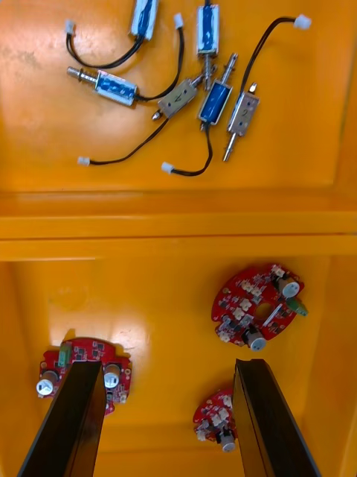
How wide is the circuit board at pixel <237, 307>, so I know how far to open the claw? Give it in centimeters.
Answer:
9.3 centimeters
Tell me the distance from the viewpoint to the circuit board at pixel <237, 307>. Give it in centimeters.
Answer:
27.3 centimeters
